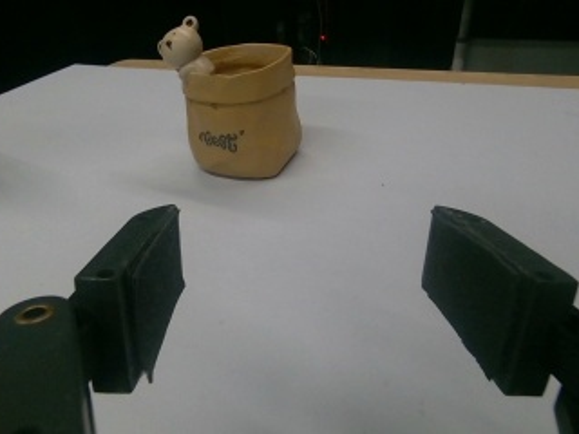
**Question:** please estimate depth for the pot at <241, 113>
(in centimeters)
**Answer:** Somewhere near 25.0 centimeters.

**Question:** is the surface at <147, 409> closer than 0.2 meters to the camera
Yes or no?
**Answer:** Yes.

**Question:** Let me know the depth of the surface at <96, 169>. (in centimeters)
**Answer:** 32.8 centimeters from the camera.

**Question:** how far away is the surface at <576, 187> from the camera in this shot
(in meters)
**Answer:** Somewhere near 0.237 meters.

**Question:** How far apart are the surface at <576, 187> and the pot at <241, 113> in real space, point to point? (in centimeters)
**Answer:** ~20.4 centimeters

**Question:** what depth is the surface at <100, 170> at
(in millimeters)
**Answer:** It's about 325 millimeters away.

